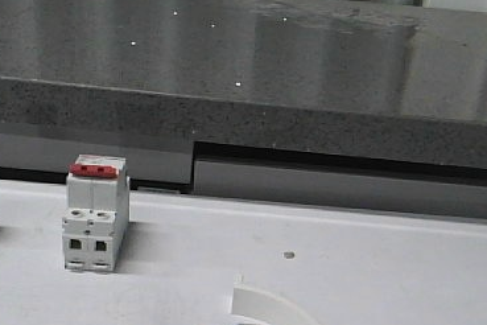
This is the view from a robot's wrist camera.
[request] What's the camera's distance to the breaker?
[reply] Roughly 45.4 cm.
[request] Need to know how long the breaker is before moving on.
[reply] Roughly 8.2 cm.
